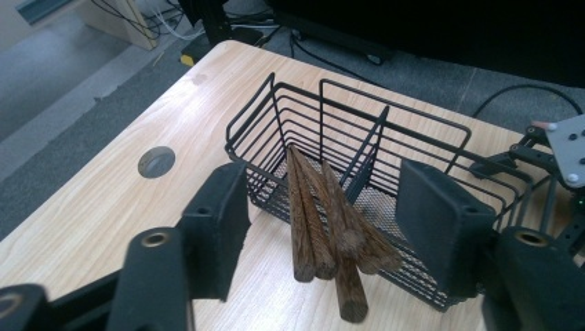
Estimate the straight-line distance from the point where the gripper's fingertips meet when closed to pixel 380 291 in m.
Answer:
0.213

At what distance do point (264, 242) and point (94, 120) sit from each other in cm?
131.2

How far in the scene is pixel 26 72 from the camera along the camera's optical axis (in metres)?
1.518

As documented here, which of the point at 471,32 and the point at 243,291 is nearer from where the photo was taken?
the point at 243,291

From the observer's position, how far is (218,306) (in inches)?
11.27

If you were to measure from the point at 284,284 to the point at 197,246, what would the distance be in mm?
240

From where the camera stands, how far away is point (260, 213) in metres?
0.335

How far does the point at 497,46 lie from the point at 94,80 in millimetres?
1675

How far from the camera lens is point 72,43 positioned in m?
1.628

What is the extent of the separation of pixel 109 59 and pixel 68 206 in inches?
57.43

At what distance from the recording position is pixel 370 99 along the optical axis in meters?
0.415

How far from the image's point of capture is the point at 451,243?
0.074 meters

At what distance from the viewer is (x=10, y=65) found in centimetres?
155.5

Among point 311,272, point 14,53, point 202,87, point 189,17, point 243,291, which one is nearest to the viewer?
point 311,272

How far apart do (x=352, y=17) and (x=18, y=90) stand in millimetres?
1606

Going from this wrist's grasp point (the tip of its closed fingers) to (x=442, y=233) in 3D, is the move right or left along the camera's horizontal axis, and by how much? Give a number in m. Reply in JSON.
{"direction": "right", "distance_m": 0.029}

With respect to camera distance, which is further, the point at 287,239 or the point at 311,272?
the point at 287,239

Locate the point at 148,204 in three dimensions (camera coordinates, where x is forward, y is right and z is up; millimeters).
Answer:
(354, -172, -47)

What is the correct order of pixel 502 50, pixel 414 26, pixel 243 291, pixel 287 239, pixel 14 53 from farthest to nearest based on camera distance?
pixel 14 53 > pixel 414 26 > pixel 502 50 > pixel 287 239 > pixel 243 291

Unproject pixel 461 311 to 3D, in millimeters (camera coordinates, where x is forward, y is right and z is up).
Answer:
(265, 150, -130)

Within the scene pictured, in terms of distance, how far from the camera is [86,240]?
1.103 ft

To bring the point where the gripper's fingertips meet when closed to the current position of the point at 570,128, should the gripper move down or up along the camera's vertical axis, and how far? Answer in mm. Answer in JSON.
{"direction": "up", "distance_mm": 34}

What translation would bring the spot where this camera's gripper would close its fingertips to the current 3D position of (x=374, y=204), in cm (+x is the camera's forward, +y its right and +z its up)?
(21.4, 7.9, -3.6)

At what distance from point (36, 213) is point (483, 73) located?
4.885ft

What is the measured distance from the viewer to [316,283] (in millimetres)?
290

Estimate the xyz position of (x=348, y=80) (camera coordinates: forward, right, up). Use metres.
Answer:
(0.438, 0.081, 0.124)

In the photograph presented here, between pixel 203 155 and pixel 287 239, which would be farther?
pixel 203 155
